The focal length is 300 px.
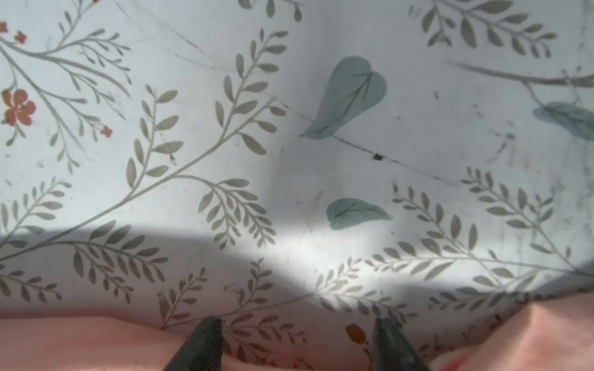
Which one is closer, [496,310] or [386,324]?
[386,324]

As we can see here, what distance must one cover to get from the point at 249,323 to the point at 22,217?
97 mm

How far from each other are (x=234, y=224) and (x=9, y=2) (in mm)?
104

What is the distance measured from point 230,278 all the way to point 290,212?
35 millimetres

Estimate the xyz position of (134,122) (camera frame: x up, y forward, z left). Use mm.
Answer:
(22, 106, 58)

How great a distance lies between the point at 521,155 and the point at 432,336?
0.073 m

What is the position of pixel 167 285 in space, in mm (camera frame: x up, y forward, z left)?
(-37, 123, 52)

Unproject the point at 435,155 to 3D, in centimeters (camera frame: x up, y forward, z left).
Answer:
(1.0, 10.3, -4.8)

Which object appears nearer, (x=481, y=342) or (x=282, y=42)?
(x=282, y=42)

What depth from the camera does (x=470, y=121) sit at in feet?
0.327

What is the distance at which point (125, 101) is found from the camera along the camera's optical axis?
104mm

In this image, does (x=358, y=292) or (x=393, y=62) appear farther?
(x=358, y=292)

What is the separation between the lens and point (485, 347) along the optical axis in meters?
0.117

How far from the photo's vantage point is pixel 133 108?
0.343 feet

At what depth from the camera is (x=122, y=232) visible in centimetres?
11.8

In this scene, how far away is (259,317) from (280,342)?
0.045 feet

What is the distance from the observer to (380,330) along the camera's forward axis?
0.328ft

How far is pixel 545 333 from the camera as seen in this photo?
0.369 ft

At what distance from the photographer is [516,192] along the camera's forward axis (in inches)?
4.15

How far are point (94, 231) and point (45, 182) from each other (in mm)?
25

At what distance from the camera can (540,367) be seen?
113mm
